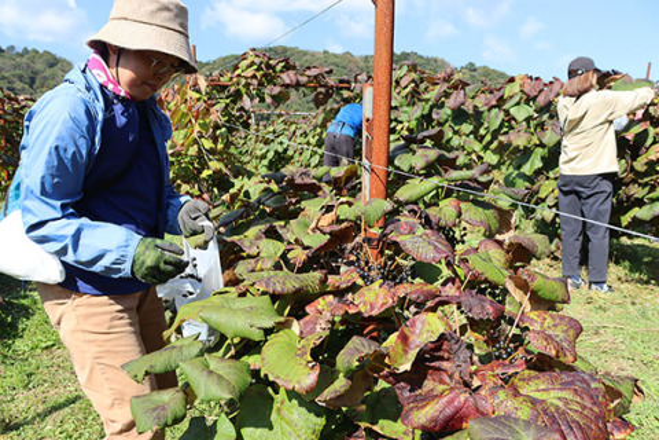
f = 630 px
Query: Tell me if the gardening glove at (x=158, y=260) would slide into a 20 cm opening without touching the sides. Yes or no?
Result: yes
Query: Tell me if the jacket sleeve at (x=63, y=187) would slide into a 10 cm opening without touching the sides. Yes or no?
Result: no
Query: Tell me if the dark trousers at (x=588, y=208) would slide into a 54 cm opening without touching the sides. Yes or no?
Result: yes
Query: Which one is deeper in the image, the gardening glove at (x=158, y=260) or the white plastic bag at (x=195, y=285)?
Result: It's the white plastic bag.
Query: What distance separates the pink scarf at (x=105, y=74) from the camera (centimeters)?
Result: Its depth is about 168.4 cm.
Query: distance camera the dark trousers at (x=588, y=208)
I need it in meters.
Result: Its depth is about 4.096 m.
